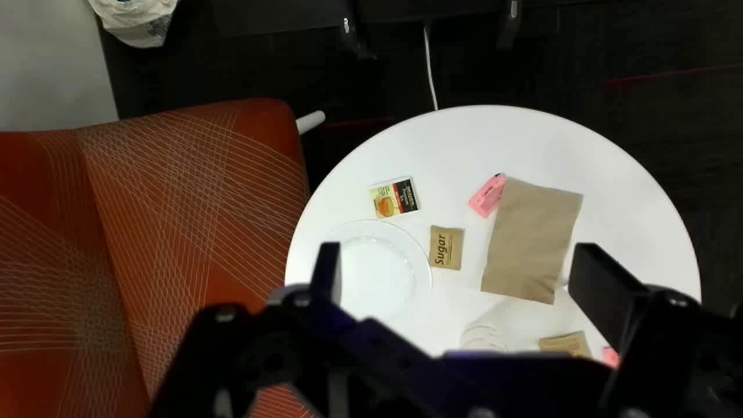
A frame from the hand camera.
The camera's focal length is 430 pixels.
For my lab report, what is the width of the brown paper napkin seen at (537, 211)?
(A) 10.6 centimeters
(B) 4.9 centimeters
A

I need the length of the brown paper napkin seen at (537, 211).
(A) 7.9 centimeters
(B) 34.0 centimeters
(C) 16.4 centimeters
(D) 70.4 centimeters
C

